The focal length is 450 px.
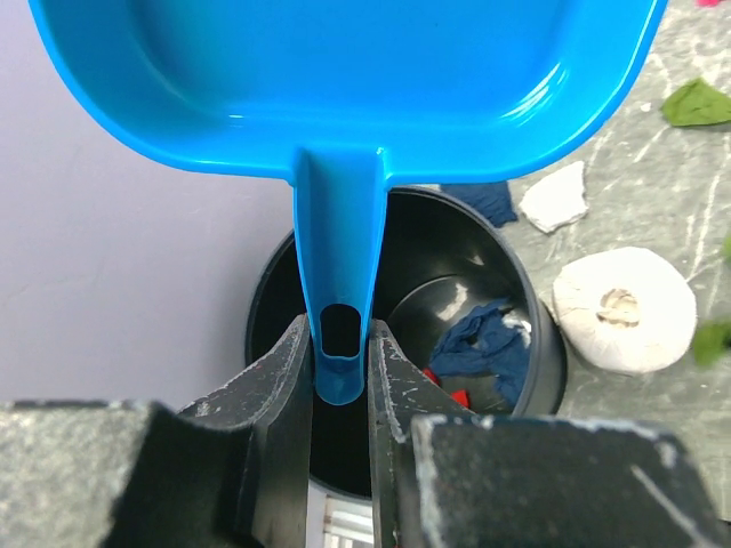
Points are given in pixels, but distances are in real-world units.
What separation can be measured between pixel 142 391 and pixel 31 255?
0.397 feet

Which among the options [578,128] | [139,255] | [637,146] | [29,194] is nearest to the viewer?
[578,128]

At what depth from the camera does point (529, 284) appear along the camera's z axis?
283 mm

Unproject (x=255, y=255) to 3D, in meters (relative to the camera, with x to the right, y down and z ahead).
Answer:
(-0.107, -0.021, 0.441)

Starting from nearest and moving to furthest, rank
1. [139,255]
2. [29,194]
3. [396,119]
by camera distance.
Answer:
[396,119], [29,194], [139,255]

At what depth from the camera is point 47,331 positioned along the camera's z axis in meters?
0.27

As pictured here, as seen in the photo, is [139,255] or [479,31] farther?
[139,255]

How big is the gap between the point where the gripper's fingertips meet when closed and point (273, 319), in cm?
23.4

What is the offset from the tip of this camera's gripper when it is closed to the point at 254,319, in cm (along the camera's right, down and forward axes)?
(-8.1, 1.6, 20.5)

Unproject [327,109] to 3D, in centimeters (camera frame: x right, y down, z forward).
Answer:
(-1.0, -4.5, 11.9)

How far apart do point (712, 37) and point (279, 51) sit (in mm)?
611

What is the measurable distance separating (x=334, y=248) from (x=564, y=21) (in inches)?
3.09

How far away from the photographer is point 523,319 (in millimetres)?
484

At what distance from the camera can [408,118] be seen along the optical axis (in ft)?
0.40

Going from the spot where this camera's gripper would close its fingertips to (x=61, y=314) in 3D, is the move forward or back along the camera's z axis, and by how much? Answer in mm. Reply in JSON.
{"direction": "forward", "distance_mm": 129}

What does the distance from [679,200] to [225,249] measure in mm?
475

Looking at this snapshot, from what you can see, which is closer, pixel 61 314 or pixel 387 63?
pixel 387 63

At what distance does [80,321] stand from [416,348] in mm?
367

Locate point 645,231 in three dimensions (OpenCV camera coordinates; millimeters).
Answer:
(308, -50, 484)

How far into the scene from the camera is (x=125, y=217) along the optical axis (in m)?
0.32

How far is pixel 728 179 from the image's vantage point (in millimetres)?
463

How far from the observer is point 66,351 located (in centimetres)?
28.1

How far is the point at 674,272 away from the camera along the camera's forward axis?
364mm

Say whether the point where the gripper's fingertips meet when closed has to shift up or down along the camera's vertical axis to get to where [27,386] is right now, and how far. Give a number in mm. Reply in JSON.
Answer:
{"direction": "down", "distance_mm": 48}

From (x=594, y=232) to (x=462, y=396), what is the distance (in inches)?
9.47

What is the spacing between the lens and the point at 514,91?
0.382 ft

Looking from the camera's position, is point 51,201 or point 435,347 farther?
point 435,347
